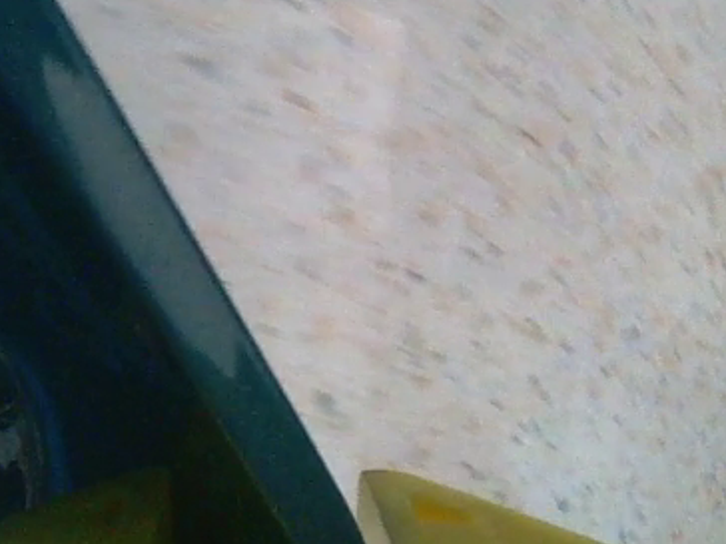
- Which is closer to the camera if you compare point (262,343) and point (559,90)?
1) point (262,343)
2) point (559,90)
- 1
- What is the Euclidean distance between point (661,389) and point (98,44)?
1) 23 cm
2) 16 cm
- 2
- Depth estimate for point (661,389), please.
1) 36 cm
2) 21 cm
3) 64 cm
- 2
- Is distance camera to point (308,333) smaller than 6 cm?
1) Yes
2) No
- 2
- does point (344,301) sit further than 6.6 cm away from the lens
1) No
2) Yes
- 2
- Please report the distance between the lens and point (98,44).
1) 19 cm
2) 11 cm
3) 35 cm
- 2
